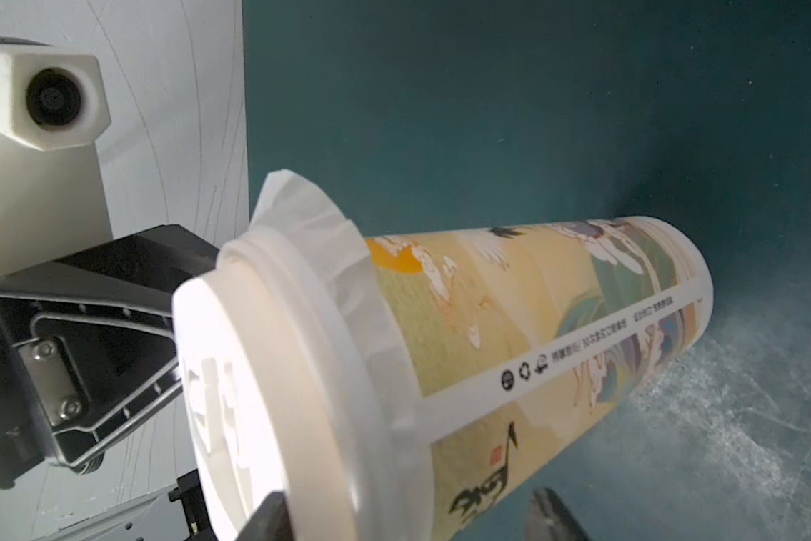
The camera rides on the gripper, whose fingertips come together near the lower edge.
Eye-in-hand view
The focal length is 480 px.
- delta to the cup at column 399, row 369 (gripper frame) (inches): right: 0, then up: 1, then forward: 0
